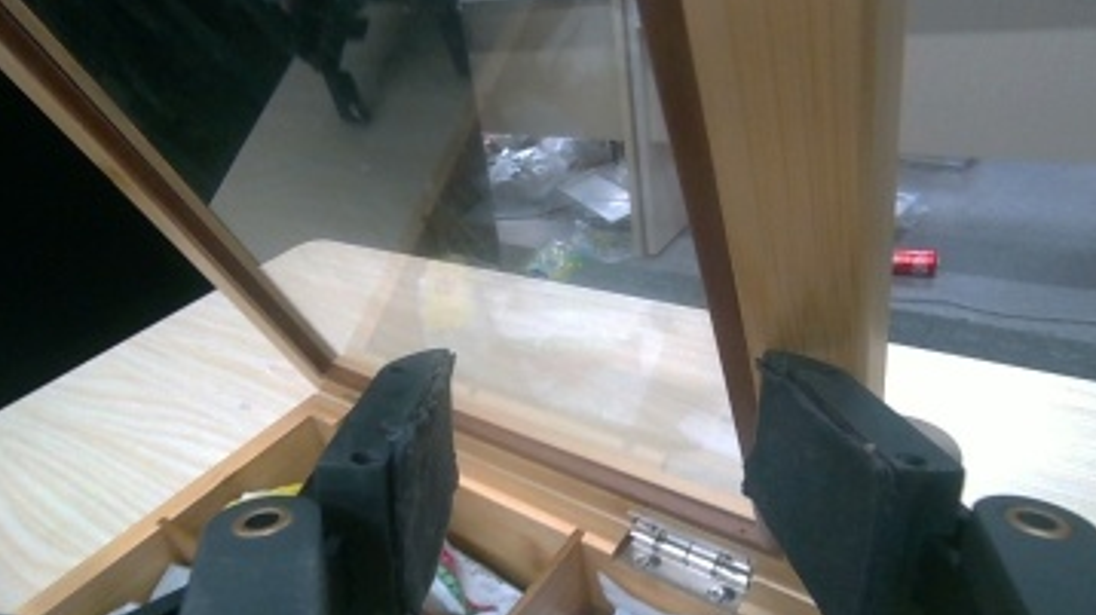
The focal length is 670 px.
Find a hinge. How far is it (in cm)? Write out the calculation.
Position in the image: (681, 558)
Endpoints: (629, 537), (744, 587)
Span in pixels = √((744 − 629)² + (587 − 537)²) = 125 px
True span ≈ 3.6 cm
Distance = focal length × true span ÷ span in pixels = 670 × 3.6 ÷ 125 = 19.3 cm
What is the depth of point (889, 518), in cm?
7.0
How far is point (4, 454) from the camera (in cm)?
42.6
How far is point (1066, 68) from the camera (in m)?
1.154
